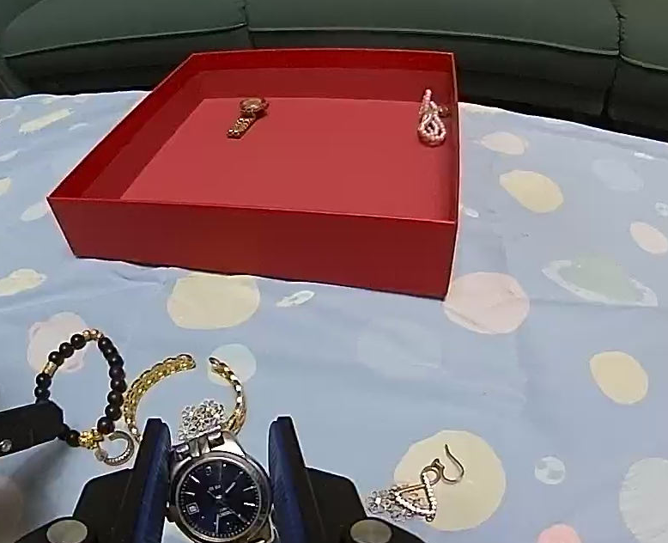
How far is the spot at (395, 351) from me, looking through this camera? 25.7 centimetres.
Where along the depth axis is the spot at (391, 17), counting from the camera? 86.1 centimetres.
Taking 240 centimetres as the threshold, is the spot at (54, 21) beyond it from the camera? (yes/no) No.
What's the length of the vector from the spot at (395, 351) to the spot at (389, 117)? 24.1 centimetres.
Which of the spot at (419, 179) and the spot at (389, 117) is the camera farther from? The spot at (389, 117).
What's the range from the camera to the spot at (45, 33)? 104.8 centimetres.
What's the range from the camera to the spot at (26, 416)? 18.5 centimetres.
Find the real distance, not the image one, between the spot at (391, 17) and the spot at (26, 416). 87.9 centimetres.
